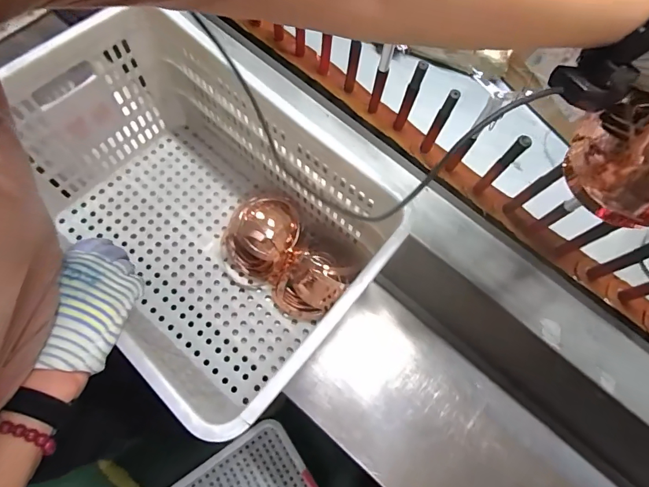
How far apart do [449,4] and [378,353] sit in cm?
58.4

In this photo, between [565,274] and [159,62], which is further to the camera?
[159,62]

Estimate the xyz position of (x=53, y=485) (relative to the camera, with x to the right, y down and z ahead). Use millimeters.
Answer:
(-705, 629, 1107)

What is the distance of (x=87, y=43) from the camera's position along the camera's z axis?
57.1cm

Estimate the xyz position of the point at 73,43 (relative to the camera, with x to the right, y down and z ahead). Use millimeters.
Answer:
(-343, -273, 558)

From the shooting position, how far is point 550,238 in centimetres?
58.3

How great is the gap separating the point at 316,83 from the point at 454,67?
0.823 ft

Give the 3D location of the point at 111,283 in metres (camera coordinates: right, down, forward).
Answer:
(-0.214, 0.040, 0.419)

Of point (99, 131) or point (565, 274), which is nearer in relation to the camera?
point (565, 274)

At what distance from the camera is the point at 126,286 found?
1.398 feet

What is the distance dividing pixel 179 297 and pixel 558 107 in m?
0.700

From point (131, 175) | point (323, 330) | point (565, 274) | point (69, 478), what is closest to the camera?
point (323, 330)

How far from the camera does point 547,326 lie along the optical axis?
564 millimetres

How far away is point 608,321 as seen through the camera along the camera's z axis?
57.5cm

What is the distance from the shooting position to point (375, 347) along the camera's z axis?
28.19 inches

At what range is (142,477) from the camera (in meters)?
1.066

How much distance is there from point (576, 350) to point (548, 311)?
0.062 meters

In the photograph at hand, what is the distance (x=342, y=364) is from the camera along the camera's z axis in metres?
0.701

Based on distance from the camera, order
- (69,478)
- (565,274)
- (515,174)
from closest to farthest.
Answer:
(565,274) < (515,174) < (69,478)

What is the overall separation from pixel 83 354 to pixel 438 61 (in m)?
0.684

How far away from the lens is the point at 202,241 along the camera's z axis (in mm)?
736

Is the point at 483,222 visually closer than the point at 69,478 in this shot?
Yes
